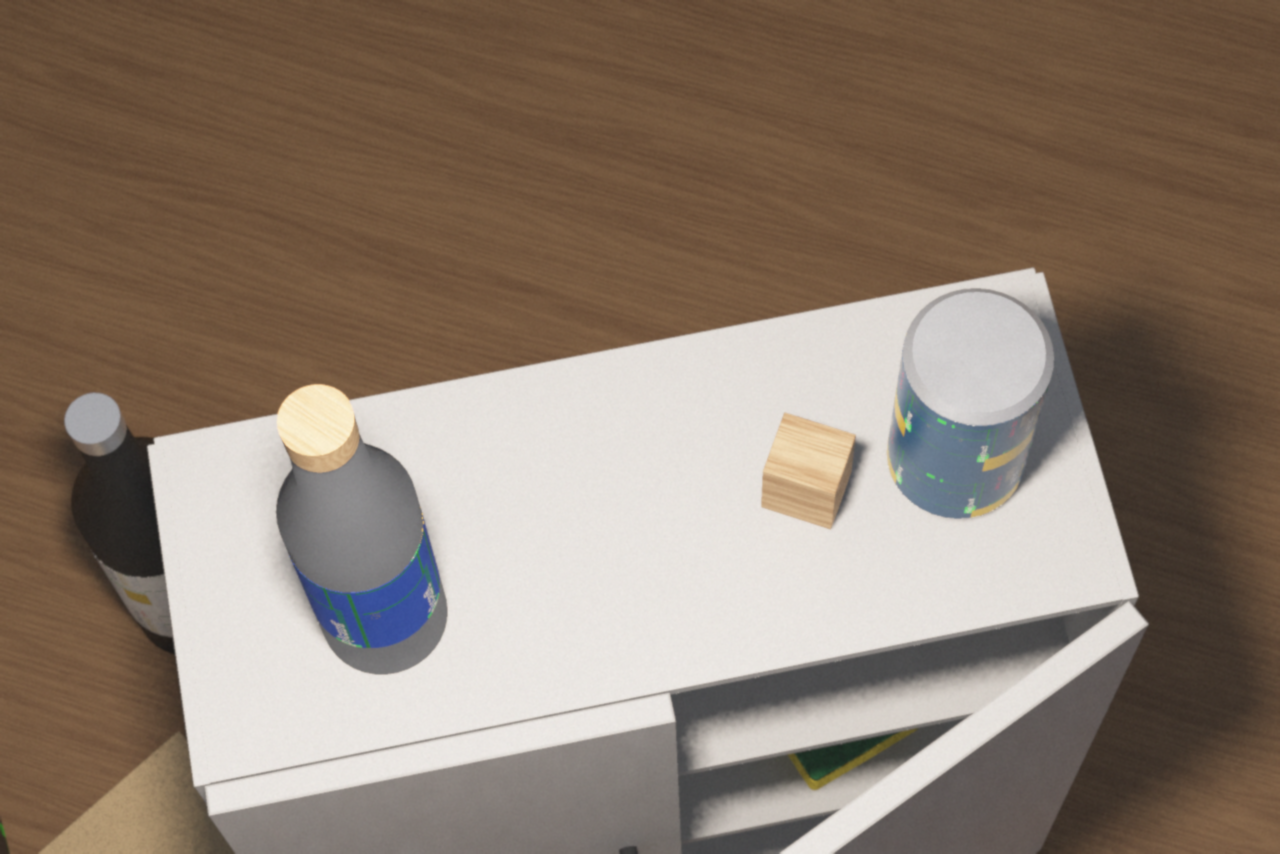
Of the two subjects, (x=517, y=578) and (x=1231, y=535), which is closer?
(x=517, y=578)

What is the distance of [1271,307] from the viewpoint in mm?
1753

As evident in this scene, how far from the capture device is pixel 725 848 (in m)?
1.610

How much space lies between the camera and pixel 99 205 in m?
1.807

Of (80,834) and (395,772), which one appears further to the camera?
(80,834)

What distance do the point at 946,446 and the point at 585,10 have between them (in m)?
0.791

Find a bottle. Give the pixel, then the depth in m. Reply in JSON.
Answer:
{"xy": [357, 538], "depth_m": 1.067}

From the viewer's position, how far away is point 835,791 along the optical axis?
147.5 cm

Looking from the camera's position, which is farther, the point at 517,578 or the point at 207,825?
the point at 207,825

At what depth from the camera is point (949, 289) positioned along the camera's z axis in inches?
50.38

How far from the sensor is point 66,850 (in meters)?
1.599

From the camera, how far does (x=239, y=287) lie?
177.9cm

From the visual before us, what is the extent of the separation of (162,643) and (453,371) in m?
0.267

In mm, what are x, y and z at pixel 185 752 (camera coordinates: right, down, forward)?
(-284, 204, 1622)

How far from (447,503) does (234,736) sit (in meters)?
0.149

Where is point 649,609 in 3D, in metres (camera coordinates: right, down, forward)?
(0.004, 0.086, 1.218)

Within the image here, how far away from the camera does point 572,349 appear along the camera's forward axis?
1.754 m

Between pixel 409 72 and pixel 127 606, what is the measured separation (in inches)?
17.84
